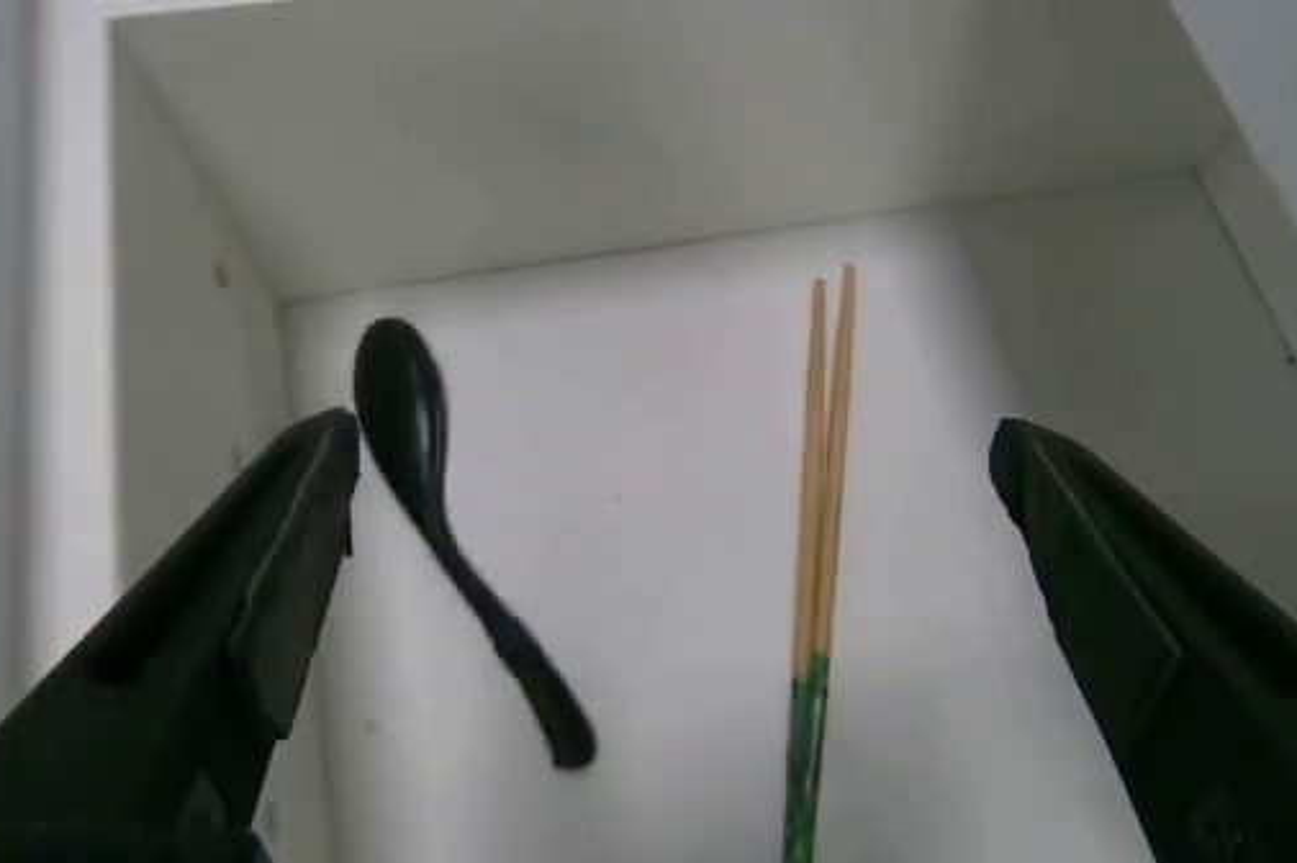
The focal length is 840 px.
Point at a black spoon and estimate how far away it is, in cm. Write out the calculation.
Position in the image: (453, 558)
Edge pixels: (369, 326), (556, 766)
Span in the image = √((556 − 369)² + (766 − 326)²) = 478 px
Actual span ≈ 17.9 cm
Distance from the camera = focal length × actual span / span in the image = 840 × 17.9 / 478 = 31.5 cm
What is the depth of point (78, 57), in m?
0.22
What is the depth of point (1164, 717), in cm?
8.8
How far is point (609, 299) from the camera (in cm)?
33.7
